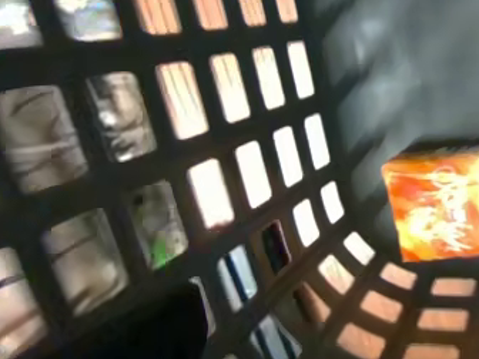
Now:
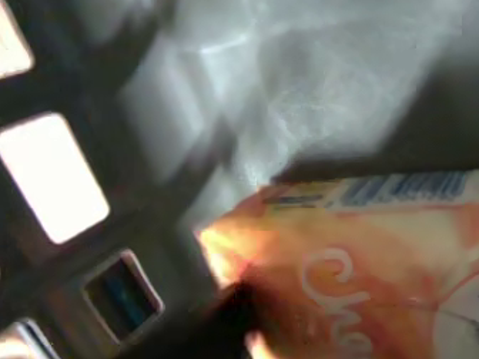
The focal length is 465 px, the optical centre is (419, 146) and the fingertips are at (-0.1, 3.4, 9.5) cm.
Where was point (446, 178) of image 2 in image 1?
out of view
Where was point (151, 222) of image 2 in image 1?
[341, 173]
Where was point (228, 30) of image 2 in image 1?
[391, 82]
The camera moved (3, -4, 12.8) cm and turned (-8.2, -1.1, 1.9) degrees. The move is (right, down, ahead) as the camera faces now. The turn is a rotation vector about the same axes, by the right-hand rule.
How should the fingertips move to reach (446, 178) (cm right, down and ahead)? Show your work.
In image 1: out of view, so can't triangulate
Depth by eye ≈ 9.1 cm
Right of the camera = (x - centre x) × depth / focal length = (446 - 419) × 9.1 / 465 = 0.5 cm
Down from the camera = (y - centre y) × depth / focal length = (178 - 146) × 9.1 / 465 = 0.6 cm
From the fingertips = (right, down, depth) - fingertips = (0.5, 0.6, 9.1) - (-0.1, 3.4, 9.5) = (0.6, -2.8, -0.4) cm
Would the fingertips close on that exact spot? no
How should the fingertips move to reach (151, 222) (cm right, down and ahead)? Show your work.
In image 1: (341, 173)
Lens distortion: small
Without the rotation = (341, 173) rotated by (8.2, 1.1, -1.9) degrees = (350, 109)
Parallax in x = 350 - 151 = 199 px
Pixels from centre = 350 - 419 = -69 px
Depth = (focal length × move right - pixels from centre × move ahead) / parallax = (465 × 3 - (-69) × 12.8) / 199 = (1395 - (-883.2)) / 199 = 2278.2 / 199 = 11.4 cm
Right of the camera = (x - centre x) × depth / focal length = (151 - 419) × 11.4 / 465 = -6.6 cm
Down from the camera = (y - centre y) × depth / focal length = (222 - 146) × 11.4 / 465 = 1.9 cm
From the fingertips = (right, down, depth) - fingertips = (-6.6, 1.9, 11.4) - (-0.1, 3.4, 9.5) = (-6.5, -1.5, 1.9) cm
Would the fingertips close on that exact spot? no
